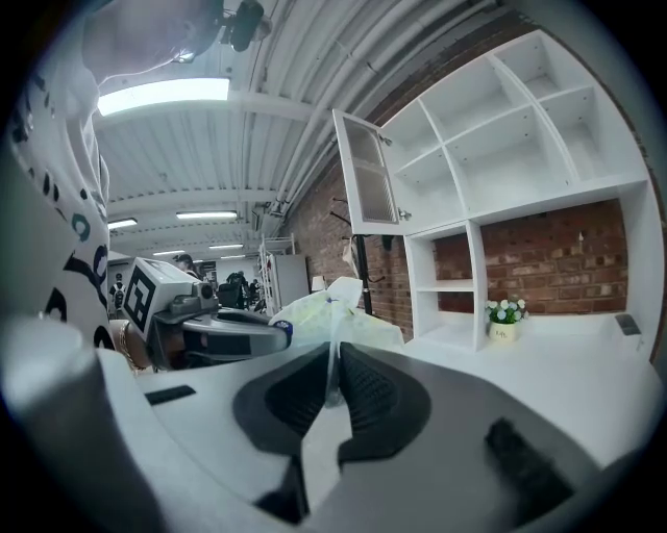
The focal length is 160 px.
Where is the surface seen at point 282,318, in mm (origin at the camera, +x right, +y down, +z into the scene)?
(-52, 52, 149)

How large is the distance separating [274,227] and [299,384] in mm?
4486

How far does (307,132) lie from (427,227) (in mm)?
1521

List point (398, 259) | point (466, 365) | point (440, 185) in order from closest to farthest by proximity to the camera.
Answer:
point (466, 365), point (440, 185), point (398, 259)

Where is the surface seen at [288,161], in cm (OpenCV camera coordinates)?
(-75.5, -167.3, 220.3)

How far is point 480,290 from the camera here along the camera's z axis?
0.468 meters

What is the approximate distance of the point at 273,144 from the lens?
177.2cm

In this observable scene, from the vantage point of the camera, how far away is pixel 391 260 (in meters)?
1.173

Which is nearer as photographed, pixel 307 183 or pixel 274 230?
pixel 307 183

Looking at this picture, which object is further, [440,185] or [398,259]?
[398,259]

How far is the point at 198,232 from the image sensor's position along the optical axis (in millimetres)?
3294

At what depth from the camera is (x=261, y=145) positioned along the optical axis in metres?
1.738

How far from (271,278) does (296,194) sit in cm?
150.0

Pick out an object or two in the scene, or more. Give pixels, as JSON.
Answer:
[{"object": "pack", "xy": [331, 311]}]

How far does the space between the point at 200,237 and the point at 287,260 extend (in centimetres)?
302.4

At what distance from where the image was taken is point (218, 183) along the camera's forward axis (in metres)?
2.305

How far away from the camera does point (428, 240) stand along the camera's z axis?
31.15 inches

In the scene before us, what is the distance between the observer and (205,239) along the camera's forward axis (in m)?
3.548
